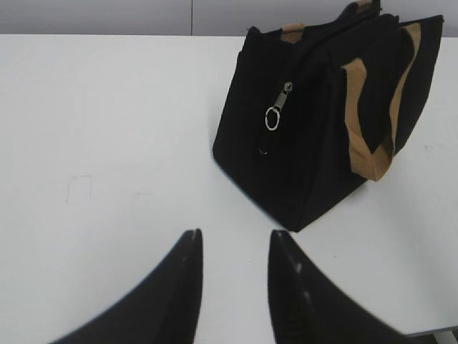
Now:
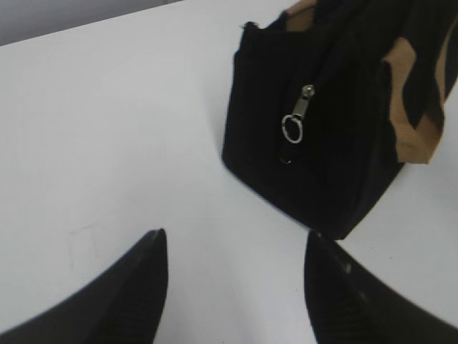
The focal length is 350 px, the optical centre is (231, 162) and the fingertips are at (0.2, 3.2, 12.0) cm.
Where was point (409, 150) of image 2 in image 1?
[360, 160]
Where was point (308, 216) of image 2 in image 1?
[272, 205]
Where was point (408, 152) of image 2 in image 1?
[359, 161]
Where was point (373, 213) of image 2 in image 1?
[328, 217]
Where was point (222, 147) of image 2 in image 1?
[215, 136]
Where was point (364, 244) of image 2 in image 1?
[315, 239]
